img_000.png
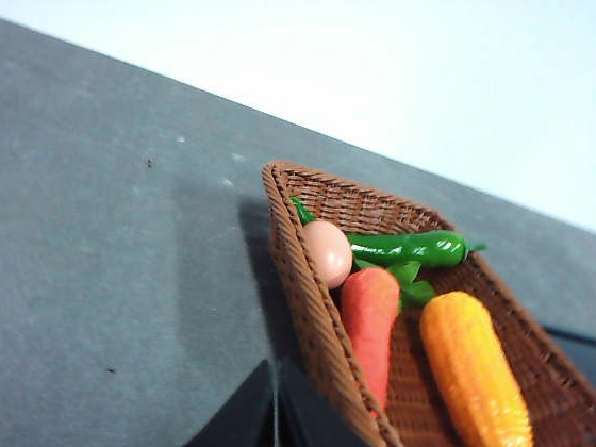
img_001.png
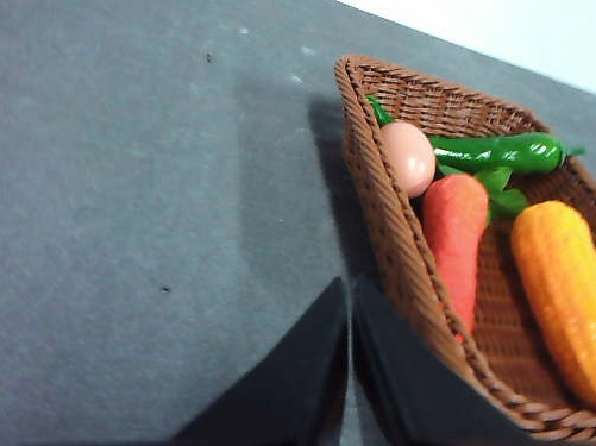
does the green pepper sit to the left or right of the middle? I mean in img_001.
Right
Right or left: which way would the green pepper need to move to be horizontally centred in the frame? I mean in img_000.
Left
